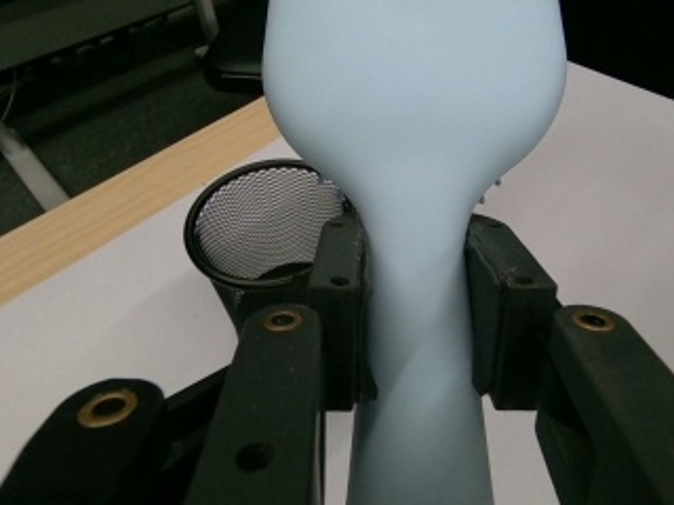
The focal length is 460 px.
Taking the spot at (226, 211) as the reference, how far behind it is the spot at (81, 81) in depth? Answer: 153.5 centimeters
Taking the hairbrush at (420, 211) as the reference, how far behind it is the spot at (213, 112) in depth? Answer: 153.6 centimeters
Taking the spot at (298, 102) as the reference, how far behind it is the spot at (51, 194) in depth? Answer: 126.1 centimeters
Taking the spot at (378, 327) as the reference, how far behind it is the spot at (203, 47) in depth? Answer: 176.7 centimeters
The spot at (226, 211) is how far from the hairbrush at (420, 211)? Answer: 19.6 centimeters
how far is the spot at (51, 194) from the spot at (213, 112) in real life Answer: 56.4 centimeters
